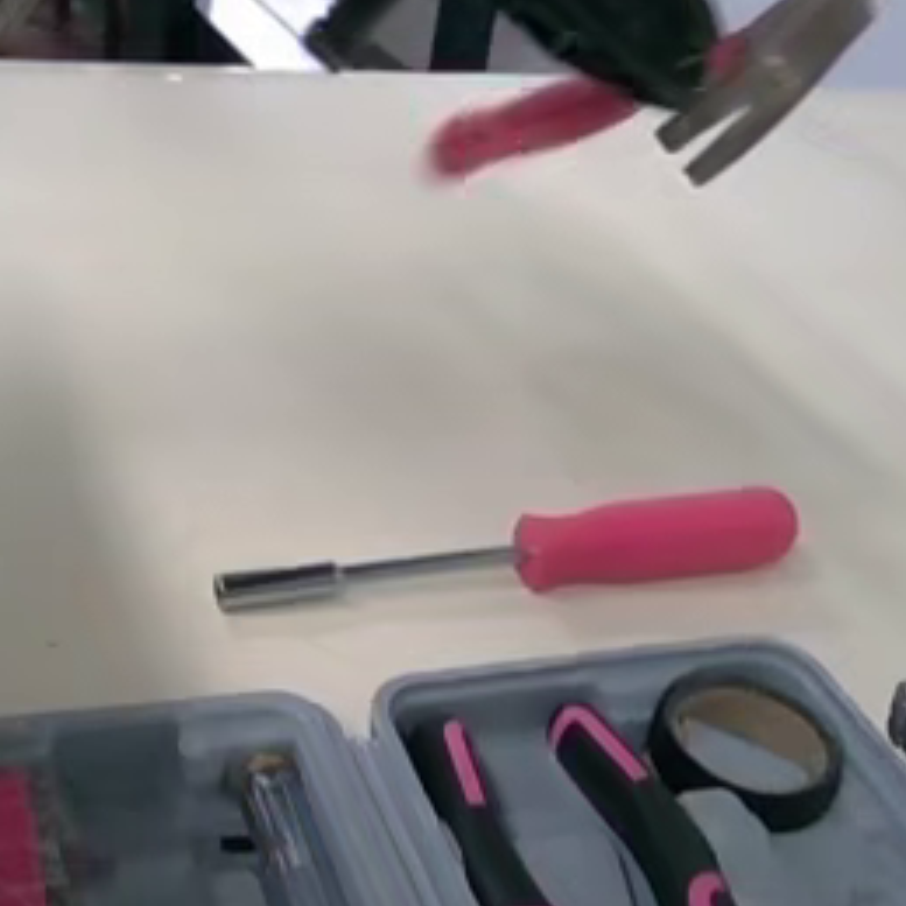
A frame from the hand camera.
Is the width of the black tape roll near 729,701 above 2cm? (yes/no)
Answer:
Yes.
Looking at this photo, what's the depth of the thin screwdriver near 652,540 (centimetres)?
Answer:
36.8cm.
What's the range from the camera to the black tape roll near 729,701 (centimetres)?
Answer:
31.7cm.
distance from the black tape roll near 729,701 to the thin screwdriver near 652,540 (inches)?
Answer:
2.6in.
